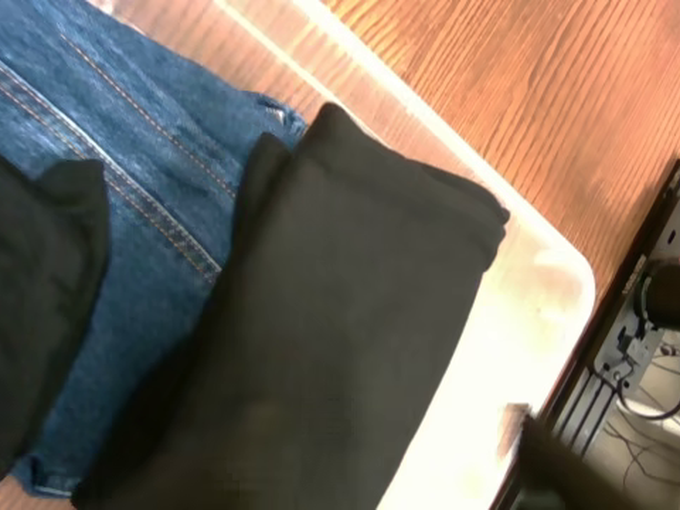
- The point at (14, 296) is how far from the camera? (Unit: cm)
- 19.4 cm
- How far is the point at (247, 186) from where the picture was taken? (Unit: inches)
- 9.3 in
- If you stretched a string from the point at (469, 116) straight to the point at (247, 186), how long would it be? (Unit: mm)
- 212 mm
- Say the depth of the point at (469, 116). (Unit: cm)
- 36.4 cm
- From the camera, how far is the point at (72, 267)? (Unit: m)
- 0.202 m
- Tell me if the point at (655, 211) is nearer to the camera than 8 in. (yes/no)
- No
